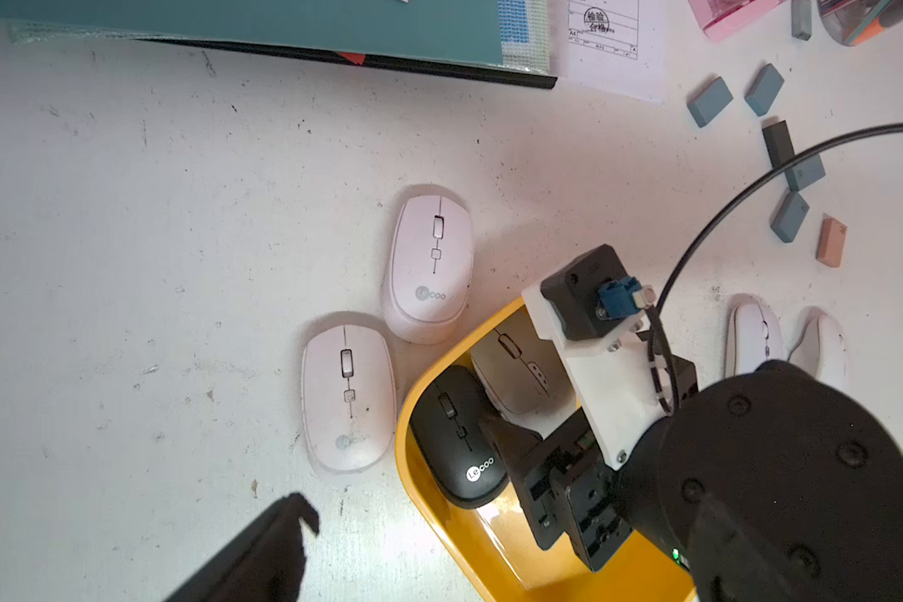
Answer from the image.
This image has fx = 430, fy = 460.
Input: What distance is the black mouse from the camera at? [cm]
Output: Close to 29.6 centimeters.
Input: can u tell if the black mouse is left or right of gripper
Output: Left, judging by the image.
